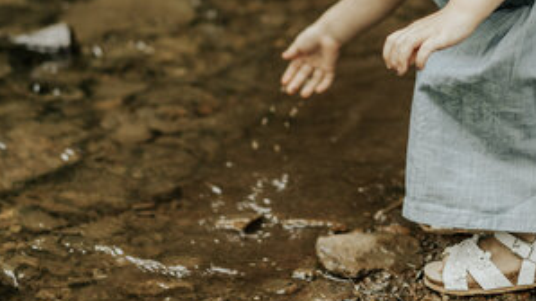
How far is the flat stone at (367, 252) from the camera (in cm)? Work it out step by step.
Edges: (316, 259), (419, 245)
Physical size ~ 28.4 cm
Size in the image = sqrt((419 - 316)**2 + (259 - 245)**2) = 104 px
Focal length ~ 1040 px
Depth = focal length * physical size / size in the image = 1040 * 28.4 / 104 = 284.0 cm
